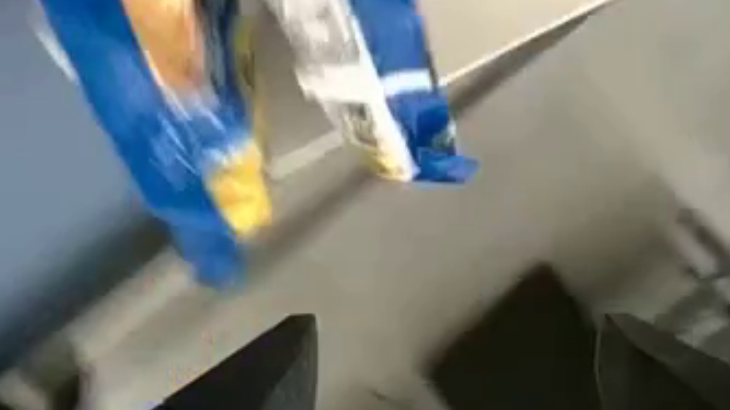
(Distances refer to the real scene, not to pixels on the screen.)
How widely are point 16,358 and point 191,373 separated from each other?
165.9 centimetres

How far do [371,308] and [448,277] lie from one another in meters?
0.270

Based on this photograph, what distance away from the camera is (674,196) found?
8.545ft

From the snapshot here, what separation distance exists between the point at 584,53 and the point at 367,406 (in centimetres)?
147.9

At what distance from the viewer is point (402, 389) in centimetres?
262.2

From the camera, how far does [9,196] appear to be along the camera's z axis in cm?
31.5

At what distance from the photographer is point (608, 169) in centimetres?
224.4

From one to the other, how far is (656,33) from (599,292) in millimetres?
1315

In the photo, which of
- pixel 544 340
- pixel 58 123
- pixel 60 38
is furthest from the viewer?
pixel 544 340

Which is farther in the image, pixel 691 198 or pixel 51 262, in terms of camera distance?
pixel 691 198

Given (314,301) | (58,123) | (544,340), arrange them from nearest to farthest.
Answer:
(58,123) < (314,301) < (544,340)

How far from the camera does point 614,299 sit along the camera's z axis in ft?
9.886

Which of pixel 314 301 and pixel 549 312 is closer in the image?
pixel 314 301

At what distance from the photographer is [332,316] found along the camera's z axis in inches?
82.05

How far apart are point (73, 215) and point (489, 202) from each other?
1795mm

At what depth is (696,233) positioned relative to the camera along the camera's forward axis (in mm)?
2818

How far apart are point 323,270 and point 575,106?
0.815 metres

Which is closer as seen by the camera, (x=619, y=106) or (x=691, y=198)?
(x=619, y=106)

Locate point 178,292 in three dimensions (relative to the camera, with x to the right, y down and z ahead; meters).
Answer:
(-0.438, 0.209, 1.713)

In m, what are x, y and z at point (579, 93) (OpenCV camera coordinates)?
(0.579, -0.300, 1.902)

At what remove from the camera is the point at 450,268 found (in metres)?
2.206

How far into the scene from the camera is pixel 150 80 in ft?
0.523

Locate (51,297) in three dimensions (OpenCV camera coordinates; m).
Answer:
(-0.156, 0.046, 0.365)
